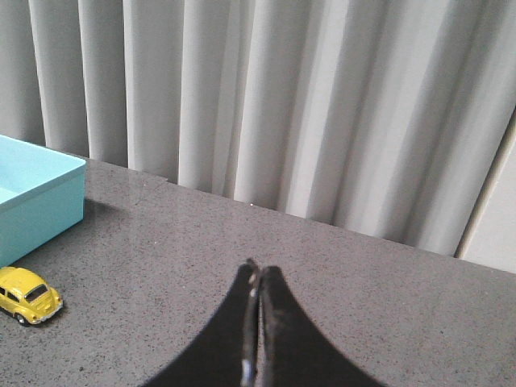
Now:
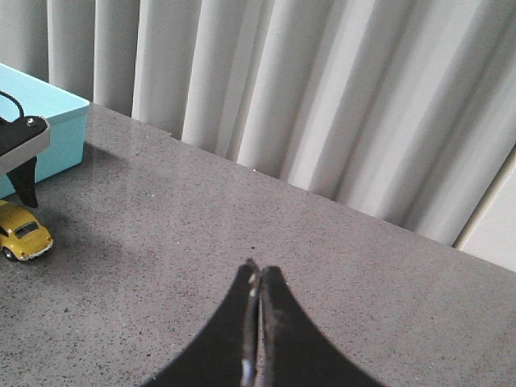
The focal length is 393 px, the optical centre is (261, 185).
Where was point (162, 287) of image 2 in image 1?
[172, 334]
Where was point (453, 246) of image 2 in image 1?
[454, 256]
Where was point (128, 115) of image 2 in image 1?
[125, 166]
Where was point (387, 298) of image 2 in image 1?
[395, 317]
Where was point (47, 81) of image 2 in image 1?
[44, 145]
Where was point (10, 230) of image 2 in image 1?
[20, 296]
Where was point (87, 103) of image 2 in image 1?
[83, 162]
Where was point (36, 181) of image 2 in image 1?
[41, 243]
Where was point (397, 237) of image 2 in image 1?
[399, 254]
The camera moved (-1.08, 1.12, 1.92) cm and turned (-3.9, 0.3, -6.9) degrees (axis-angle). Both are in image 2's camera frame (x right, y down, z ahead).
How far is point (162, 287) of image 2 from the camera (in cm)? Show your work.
Same point in image 1: (172, 334)
Lens distortion: small
Corrected for the turn = (172, 334) rotated by (3.9, -0.3, 6.9) degrees = (157, 293)
Parallax in y = 293 - 287 = 6 px, too small to triangulate
Depth ≈ 45.7 cm
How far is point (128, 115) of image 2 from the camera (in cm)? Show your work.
Same point in image 1: (125, 166)
Lens distortion: small
Corrected for the turn = (125, 166) rotated by (3.9, -0.3, 6.9) degrees = (127, 123)
Parallax in y = 123 - 115 = 8 px, too small to triangulate
Depth ≈ 84.3 cm
